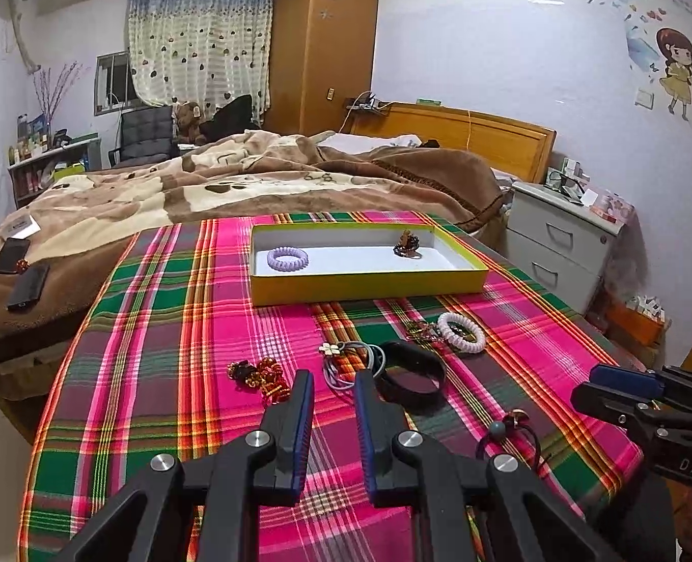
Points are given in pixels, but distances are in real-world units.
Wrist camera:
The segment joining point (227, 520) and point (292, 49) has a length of 254.8 cm.
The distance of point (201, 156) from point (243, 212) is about 74.2 cm.
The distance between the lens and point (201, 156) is 122.1 cm.
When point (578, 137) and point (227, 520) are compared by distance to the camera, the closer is point (227, 520).
